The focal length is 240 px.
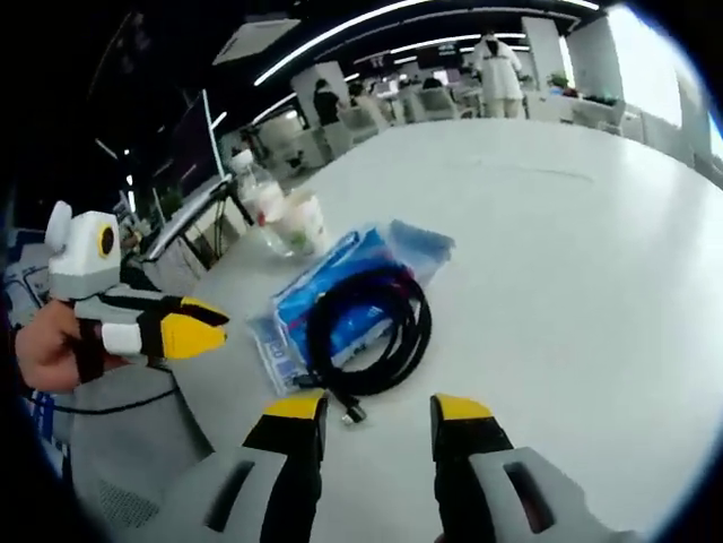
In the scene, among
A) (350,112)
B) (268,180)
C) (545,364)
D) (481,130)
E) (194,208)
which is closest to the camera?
(545,364)

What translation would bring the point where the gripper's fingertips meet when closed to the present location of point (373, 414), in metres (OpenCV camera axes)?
(-0.011, 0.043, 0.030)

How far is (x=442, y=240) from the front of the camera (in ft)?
0.738

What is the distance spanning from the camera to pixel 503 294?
0.191 metres

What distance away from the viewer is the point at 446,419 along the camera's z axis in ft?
0.262

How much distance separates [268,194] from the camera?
0.973 ft

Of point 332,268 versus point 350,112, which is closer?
point 332,268

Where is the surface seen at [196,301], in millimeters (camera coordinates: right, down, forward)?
(-162, 18, 175)

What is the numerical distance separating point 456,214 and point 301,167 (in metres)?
4.296

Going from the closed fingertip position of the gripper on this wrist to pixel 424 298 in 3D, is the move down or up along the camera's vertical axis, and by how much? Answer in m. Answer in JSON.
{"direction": "up", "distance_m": 0.042}

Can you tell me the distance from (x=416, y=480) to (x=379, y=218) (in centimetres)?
32.6

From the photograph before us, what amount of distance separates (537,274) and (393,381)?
0.166m

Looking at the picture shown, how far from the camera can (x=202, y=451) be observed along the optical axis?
165 mm

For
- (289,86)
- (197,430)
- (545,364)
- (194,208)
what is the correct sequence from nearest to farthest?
1. (545,364)
2. (197,430)
3. (194,208)
4. (289,86)

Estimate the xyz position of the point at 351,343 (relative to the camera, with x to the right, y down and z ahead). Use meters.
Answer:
(-0.017, 0.053, 0.199)

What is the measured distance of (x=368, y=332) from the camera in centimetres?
20.1

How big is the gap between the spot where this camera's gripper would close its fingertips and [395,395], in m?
0.046

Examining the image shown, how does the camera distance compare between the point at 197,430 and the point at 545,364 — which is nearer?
the point at 545,364

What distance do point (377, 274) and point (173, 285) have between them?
64.35 inches

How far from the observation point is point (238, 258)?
1.447 feet

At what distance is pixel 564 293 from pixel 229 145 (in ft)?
17.704

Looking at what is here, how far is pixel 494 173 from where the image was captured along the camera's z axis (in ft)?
1.161

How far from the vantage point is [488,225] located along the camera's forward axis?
262mm

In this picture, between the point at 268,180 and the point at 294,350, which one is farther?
the point at 268,180

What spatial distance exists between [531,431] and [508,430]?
0.017 metres

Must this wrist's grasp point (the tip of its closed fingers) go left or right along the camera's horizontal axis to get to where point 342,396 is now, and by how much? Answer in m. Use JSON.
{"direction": "left", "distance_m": 0.033}

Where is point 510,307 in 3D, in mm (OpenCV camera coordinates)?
(118, 22, 180)
